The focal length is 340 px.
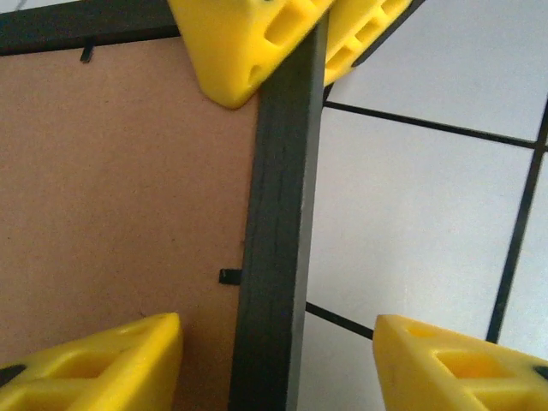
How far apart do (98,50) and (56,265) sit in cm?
7.8

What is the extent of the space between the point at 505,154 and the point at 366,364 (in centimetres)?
10.7

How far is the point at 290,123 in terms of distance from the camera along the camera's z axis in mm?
90

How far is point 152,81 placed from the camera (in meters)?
0.113

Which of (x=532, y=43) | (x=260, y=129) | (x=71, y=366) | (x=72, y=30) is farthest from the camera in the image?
(x=532, y=43)

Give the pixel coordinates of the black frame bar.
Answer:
(278, 215)

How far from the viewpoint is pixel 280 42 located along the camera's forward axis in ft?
0.270

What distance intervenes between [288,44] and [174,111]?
1.75 inches

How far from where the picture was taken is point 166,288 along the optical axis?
99 millimetres

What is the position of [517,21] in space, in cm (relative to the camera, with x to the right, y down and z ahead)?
(12.1, -9.1, 16.5)

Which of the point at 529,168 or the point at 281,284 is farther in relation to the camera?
the point at 529,168

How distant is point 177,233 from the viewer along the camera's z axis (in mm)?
102

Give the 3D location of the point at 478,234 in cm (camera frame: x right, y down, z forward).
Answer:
(8.4, 1.1, 13.7)

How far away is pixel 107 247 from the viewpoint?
0.108 meters

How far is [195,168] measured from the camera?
103 millimetres

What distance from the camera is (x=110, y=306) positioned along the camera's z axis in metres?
0.104

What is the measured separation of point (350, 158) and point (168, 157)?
0.299 feet

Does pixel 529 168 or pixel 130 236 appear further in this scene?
pixel 529 168
